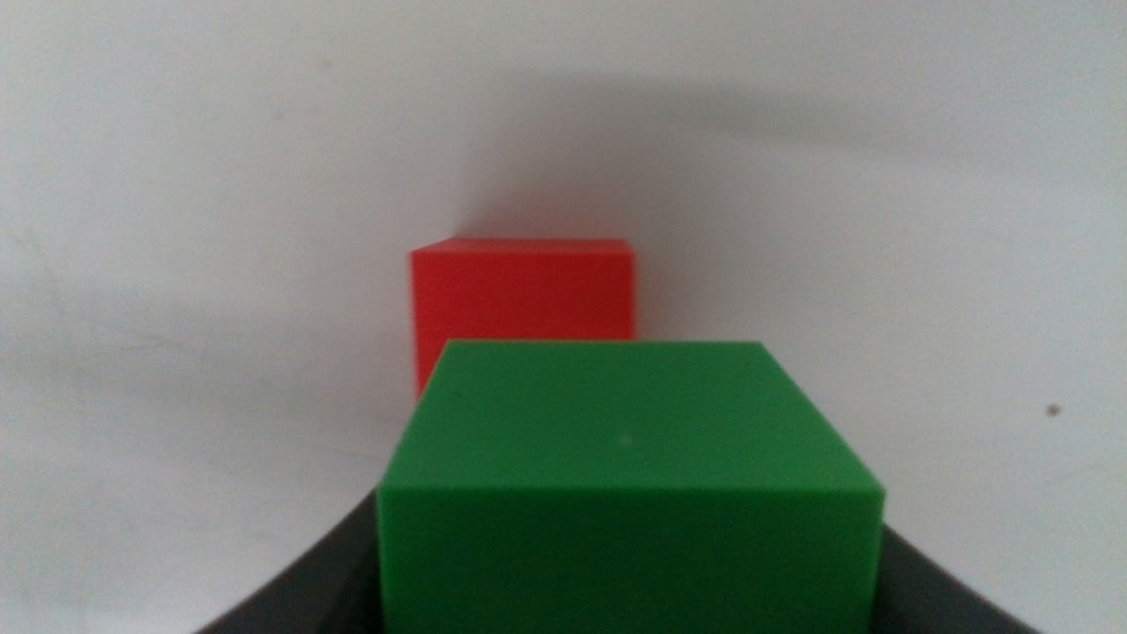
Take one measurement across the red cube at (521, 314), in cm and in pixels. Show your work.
True size ≈ 5.1 cm
Opposite edges: (413, 319), (636, 309)
Apparent size = √((636 - 413)² + (319 - 309)²) = 223 px
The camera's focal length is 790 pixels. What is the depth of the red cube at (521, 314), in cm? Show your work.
Depth = focal length · true size / apparent size = 790 · 5.1 / 223 = 18.1 cm
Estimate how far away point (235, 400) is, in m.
0.229
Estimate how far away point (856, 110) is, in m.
0.210
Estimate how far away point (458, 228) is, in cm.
22.0
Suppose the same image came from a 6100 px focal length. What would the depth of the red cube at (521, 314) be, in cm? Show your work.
Depth = focal length · true size / apparent size = 6100 · 5.1 / 223 = 139.5 cm
